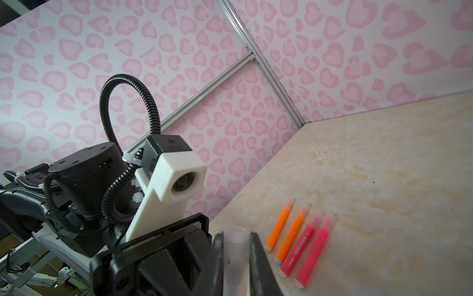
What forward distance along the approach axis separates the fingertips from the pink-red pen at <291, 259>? roughly 12cm
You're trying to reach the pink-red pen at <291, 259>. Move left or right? right
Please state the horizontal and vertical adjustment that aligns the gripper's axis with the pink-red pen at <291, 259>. right by 10cm / down by 21cm
